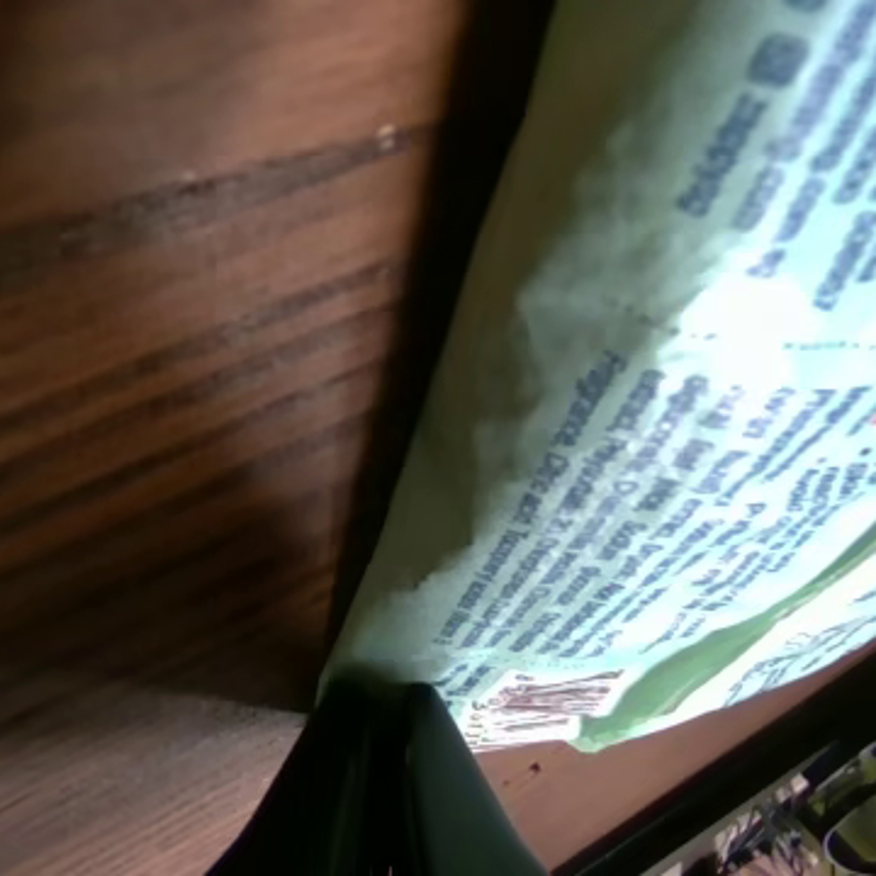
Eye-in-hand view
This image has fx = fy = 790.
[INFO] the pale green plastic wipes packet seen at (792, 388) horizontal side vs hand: right
